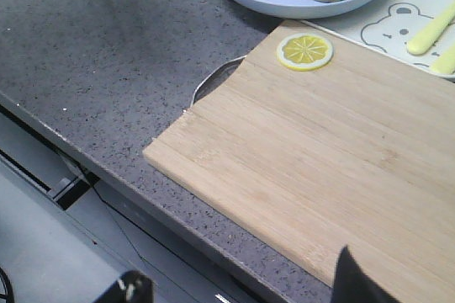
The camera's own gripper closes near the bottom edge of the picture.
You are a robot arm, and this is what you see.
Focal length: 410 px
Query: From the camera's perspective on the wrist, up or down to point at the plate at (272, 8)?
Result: Shift up.
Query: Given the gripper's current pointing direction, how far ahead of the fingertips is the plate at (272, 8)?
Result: 15.7 inches along the approach axis.
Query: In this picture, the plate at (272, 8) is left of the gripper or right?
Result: Should be right.
